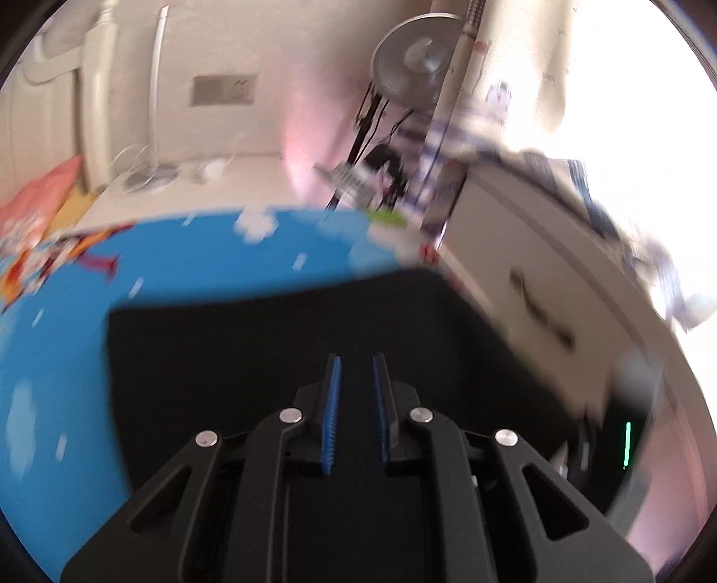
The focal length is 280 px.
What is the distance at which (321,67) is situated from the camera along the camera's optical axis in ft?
1.857

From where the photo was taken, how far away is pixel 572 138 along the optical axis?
14.61 inches

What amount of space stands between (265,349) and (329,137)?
29.94 inches

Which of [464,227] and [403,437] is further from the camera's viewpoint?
[464,227]

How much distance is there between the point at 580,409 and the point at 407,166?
61.4 centimetres

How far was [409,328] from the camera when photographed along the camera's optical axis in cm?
21.0

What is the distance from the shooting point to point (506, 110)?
1.281ft

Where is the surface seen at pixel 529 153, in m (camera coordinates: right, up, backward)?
(0.218, 0.181, -0.271)

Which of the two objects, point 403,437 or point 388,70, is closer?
point 403,437

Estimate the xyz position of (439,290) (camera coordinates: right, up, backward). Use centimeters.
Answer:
(7.2, 0.4, -24.0)

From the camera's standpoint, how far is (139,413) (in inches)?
4.92

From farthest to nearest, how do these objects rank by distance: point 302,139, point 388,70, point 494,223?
1. point 302,139
2. point 388,70
3. point 494,223

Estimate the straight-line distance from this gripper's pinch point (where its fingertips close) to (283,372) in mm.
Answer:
63

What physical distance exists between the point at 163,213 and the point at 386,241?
0.421 m

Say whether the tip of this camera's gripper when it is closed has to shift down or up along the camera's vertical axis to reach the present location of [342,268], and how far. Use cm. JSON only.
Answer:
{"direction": "up", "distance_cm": 6.9}

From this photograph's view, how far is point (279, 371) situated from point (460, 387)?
0.397ft

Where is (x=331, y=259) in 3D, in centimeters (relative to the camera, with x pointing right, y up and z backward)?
(-3.6, 4.6, -36.1)

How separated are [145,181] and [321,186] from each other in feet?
1.791

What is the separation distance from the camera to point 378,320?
0.210 m

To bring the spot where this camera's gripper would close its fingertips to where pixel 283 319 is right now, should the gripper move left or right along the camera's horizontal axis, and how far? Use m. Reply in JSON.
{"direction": "left", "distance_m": 0.053}

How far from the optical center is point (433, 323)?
0.709ft

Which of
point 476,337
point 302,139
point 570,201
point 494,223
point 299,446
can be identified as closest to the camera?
point 299,446

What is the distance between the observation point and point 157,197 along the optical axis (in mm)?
450

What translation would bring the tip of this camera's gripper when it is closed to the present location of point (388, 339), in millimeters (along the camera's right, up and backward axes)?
(22, 2, -71)

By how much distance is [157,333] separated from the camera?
0.159 metres

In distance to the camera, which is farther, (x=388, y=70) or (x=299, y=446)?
(x=388, y=70)

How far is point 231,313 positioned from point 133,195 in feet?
1.780
